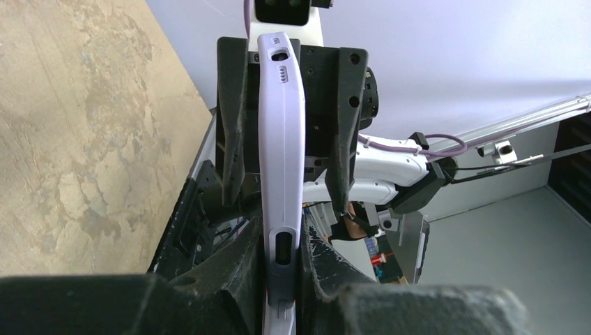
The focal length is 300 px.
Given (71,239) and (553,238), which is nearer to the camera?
(71,239)

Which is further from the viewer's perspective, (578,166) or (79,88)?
(578,166)

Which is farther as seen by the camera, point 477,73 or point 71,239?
point 477,73

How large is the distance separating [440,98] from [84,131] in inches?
27.30

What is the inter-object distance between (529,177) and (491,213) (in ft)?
1.708

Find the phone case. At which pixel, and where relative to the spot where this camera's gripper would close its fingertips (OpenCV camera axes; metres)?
[281, 139], offset (0.003, -0.033, -0.075)

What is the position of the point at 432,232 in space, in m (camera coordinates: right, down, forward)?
(1.398, 0.648, 3.146)

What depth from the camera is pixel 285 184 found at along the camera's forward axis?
78 mm

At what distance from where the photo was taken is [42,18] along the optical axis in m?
0.304

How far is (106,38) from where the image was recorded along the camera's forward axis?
1.288 ft

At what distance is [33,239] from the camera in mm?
231

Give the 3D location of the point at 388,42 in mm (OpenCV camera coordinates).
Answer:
(183, -265, 616)

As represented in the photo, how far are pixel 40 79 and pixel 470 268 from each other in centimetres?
331.2

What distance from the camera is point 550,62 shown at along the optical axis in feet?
2.173

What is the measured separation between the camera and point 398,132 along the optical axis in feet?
2.477

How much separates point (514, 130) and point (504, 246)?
2.767m

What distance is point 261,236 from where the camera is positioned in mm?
109

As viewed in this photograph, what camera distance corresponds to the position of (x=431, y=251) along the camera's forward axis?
2.996 metres
